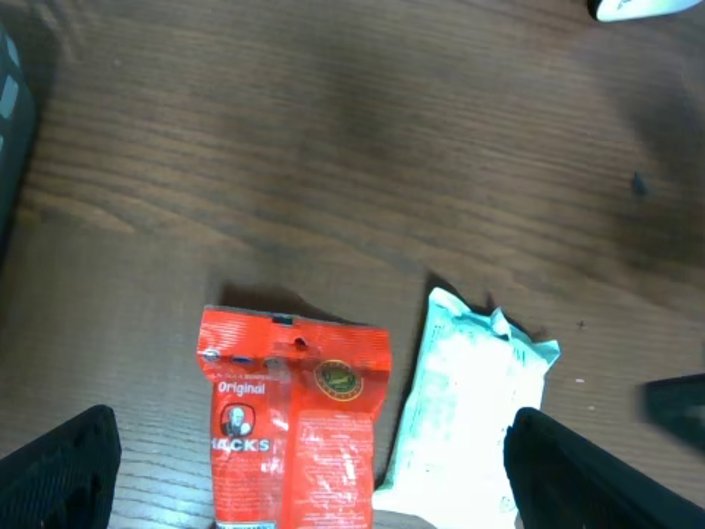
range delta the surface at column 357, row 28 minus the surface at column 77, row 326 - 0.061 meters
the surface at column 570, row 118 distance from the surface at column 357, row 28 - 0.160 meters
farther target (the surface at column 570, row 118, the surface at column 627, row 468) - the surface at column 570, row 118
